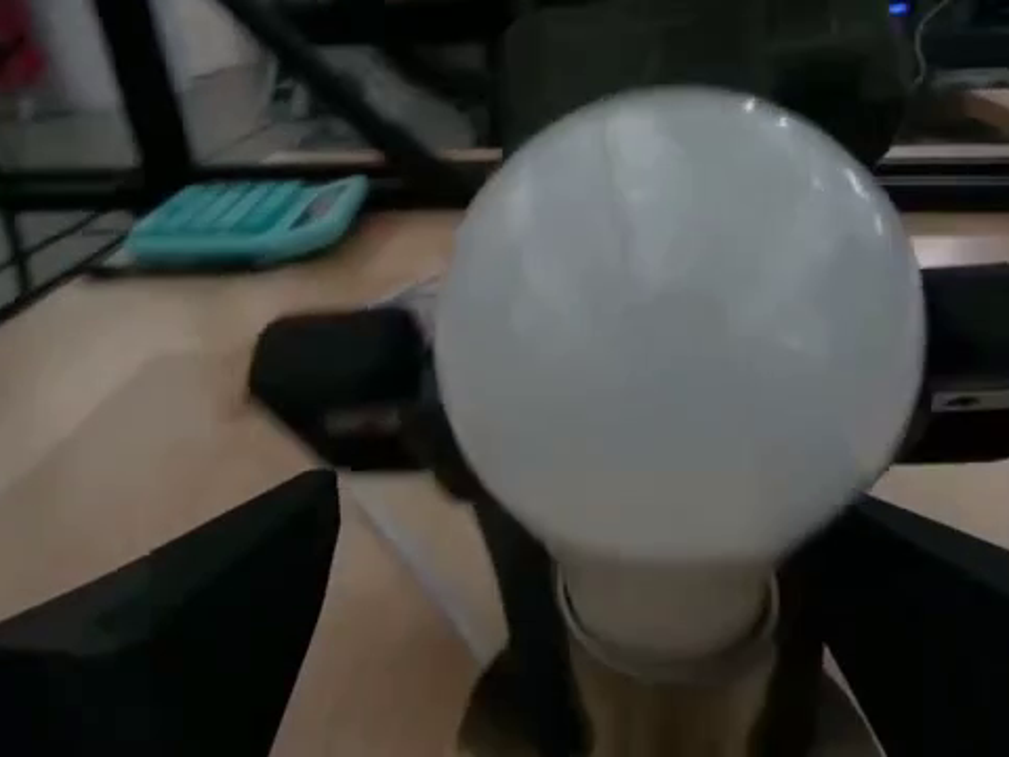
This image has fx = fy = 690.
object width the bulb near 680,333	55 mm
